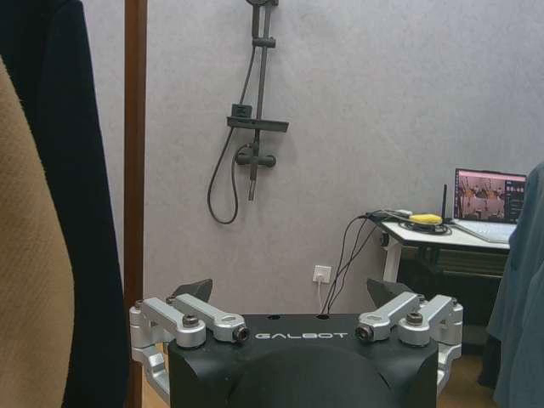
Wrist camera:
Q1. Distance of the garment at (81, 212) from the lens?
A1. Close to 374 millimetres.

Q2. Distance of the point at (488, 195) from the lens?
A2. Close to 1476 millimetres.

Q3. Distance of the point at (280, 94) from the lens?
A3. Close to 1580 millimetres.

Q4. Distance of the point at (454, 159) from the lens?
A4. Close to 1633 millimetres.

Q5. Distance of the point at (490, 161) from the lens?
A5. Close to 1634 millimetres.

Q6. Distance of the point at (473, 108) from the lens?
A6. Close to 1588 millimetres.

